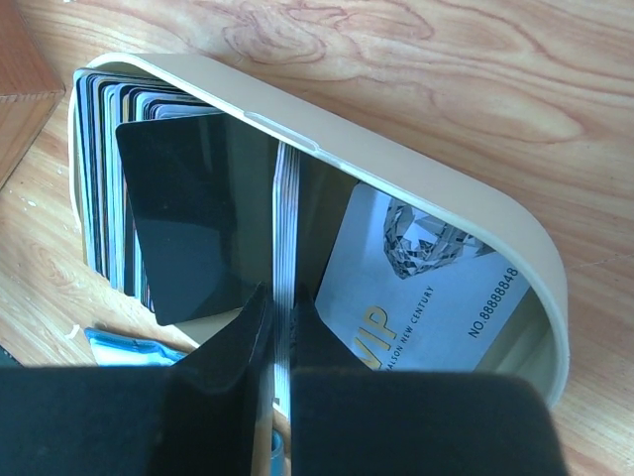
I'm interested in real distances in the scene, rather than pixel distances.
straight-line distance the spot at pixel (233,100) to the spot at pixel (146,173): 3.7 centimetres
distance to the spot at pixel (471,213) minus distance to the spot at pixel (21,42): -11.2 centimetres
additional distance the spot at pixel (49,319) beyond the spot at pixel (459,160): 20.6 centimetres
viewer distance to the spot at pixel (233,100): 12.5 centimetres
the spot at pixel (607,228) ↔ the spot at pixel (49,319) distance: 38.5 centimetres
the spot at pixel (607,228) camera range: 12.6 centimetres
